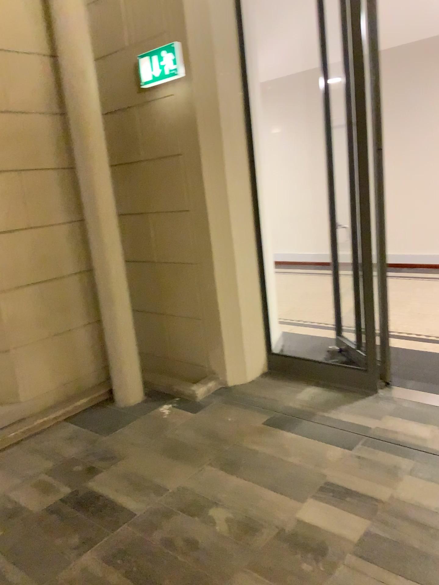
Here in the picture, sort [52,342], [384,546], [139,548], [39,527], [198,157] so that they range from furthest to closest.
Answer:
[52,342] > [198,157] > [39,527] > [139,548] > [384,546]

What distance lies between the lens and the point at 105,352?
12.4ft

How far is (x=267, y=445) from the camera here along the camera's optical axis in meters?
2.74

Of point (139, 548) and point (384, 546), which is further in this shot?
point (139, 548)

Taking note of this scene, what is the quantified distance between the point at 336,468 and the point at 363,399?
0.78 meters

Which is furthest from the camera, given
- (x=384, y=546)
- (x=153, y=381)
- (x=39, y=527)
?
(x=153, y=381)

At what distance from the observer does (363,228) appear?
3.07 metres

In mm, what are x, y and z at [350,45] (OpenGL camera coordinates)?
(770, 1410, -2855)

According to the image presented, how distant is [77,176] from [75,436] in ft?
5.74

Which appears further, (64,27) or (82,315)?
(82,315)

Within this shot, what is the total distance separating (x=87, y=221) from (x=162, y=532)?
79.8 inches

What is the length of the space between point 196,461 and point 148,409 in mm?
809

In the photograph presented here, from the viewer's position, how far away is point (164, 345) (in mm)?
3949

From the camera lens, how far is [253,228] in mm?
3645

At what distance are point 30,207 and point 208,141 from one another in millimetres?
1329

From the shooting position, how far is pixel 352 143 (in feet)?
9.96

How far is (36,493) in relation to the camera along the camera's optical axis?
8.25 ft

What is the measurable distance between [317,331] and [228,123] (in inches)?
88.3

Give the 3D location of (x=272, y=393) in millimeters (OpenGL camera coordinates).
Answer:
(374, -747, -3398)

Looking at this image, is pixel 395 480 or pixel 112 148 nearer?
pixel 395 480

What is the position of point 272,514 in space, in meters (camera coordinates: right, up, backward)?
(0.24, -1.02, -2.17)

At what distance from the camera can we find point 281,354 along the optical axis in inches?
149

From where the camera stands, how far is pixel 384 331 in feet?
10.7
